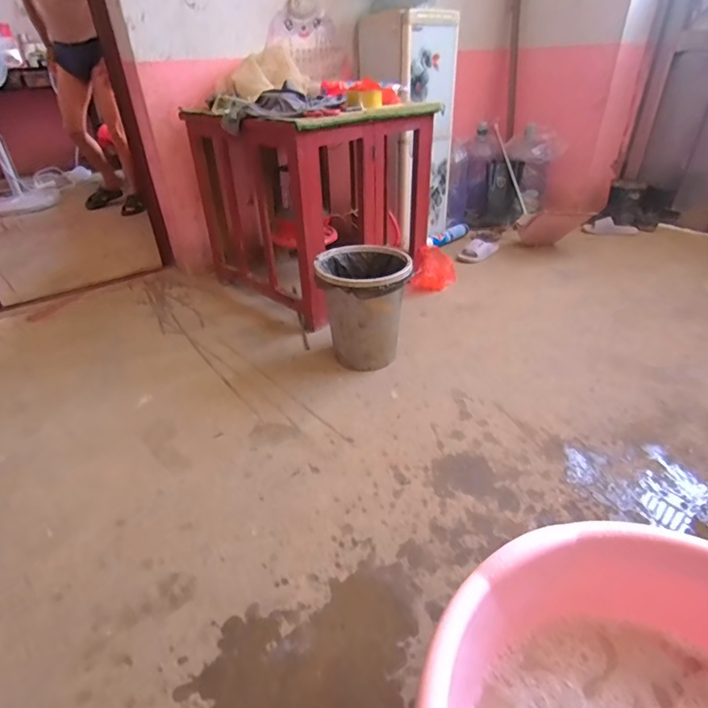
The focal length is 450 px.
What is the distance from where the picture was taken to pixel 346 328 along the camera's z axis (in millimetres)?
1219

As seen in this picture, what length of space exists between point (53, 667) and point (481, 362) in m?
1.158

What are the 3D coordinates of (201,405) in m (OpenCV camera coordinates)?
(-0.407, 0.137, 1.207)

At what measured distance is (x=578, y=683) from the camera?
60.2 cm

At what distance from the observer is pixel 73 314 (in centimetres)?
159.0

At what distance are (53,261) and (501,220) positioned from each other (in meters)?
2.097

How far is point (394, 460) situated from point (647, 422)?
2.071 ft

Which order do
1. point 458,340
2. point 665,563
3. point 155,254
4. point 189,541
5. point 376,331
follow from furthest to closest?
point 155,254
point 458,340
point 376,331
point 189,541
point 665,563

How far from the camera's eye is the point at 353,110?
1.296 m

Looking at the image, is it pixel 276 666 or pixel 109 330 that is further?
pixel 109 330

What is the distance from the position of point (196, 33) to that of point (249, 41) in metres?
0.187

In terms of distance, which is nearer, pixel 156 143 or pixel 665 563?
pixel 665 563

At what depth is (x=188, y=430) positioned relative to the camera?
3.705 ft

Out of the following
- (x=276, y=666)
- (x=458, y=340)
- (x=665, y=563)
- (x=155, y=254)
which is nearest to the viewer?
(x=665, y=563)

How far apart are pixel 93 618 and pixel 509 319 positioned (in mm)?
1333

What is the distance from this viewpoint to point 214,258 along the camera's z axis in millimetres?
1771

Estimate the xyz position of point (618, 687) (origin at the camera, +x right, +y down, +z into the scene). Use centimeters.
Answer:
(35.2, 44.3, 59.8)

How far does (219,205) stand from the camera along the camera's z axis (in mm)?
1626

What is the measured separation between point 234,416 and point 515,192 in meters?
1.773

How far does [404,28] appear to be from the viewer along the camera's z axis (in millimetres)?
1587

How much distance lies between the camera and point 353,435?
1.094 m

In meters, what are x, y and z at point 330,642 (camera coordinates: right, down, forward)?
(-0.038, 0.455, 0.710)

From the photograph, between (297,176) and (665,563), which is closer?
(665,563)
